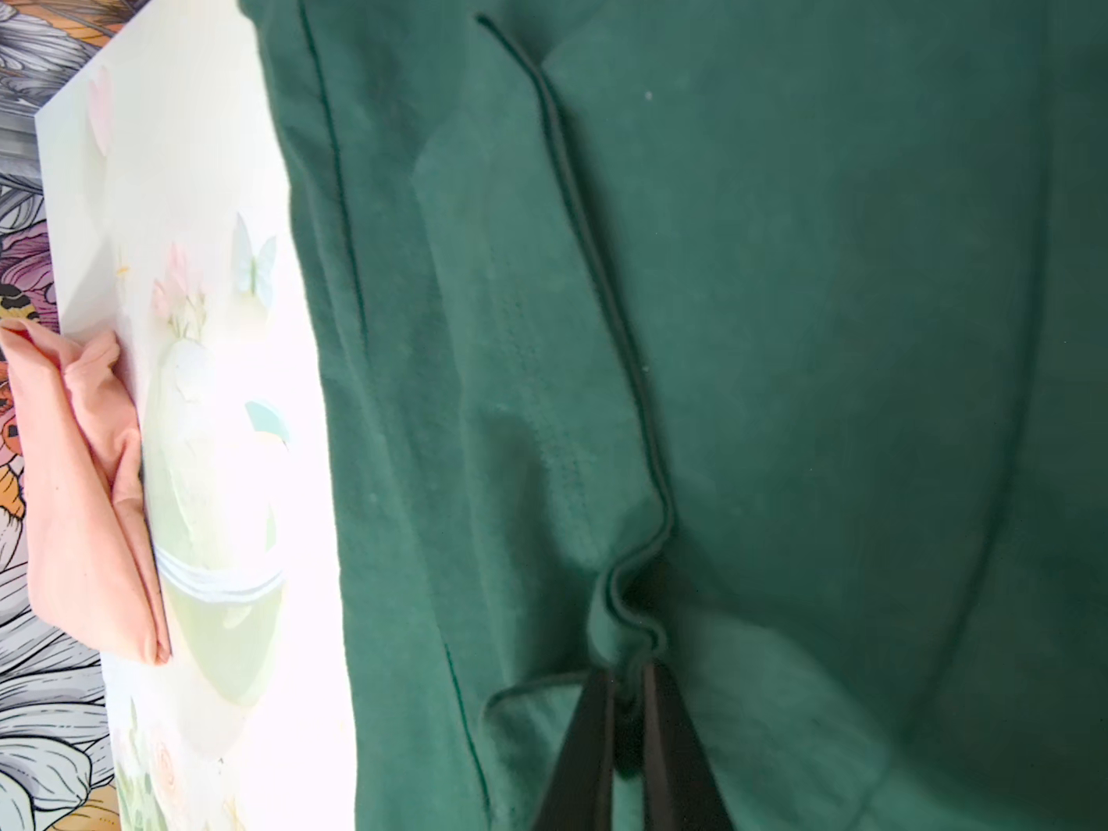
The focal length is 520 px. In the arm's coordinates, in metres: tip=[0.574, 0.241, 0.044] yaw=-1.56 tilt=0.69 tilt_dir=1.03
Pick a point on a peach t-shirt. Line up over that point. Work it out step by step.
Peach t-shirt: pixel (87, 509)
Going straight down, the gripper lands at: (681, 631)
Offset right in the image ≈ -0.438 m
Offset up in the image ≈ -0.060 m (measured parallel to the ground, though from here the point appears above the landing spot)
Image right, in the arm's axes = (cos(yaw), sin(yaw)) = (cos(-1.56), sin(-1.56)) = (0.011, -1.000)
Image up, in the arm's axes = (-sin(yaw), cos(yaw)) = (1.000, 0.011)
Move = offset right * image right + offset up * image up = -0.438 * (0.011, -1.000) + (-0.060) * (1.000, 0.011) = (-0.065, 0.437) m
Goal = tip + move = (0.574, 0.241) + (-0.065, 0.437) = (0.509, 0.678) m
Length of the move = sqrt((-0.065)^2 + 0.437^2) = 0.442 m
Lined up before the move (within 0.02 m)? 0.442 >= 0.02, so no
